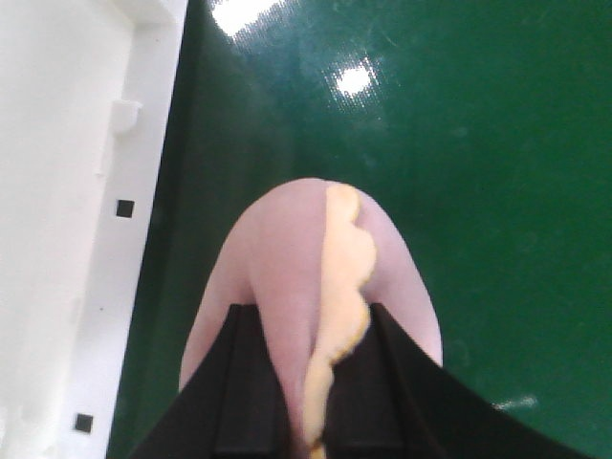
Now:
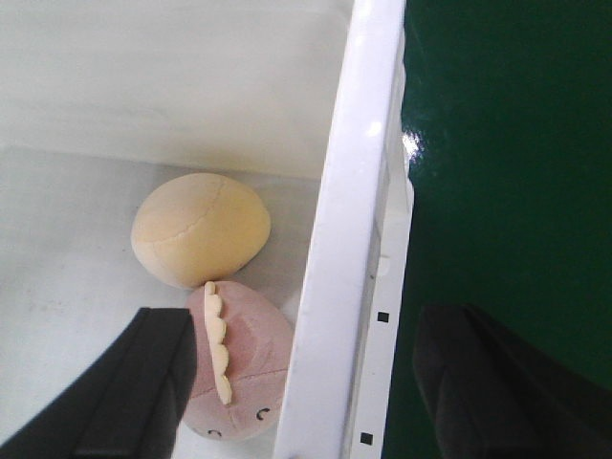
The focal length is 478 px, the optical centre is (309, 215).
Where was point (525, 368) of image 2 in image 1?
on the gripper
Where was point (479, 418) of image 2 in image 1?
on the gripper
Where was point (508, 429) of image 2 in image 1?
on the gripper
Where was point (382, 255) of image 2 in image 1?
[116, 111]
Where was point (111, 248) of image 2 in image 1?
out of view
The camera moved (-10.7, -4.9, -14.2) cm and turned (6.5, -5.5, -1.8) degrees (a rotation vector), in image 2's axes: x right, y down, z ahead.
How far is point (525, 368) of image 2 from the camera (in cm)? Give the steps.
In image 1: it moves with the camera, so can't triangulate
Depth by eye ≈ 8.6 cm
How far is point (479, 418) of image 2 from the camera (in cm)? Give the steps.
In image 1: it moves with the camera, so can't triangulate
Depth by eye ≈ 7.9 cm
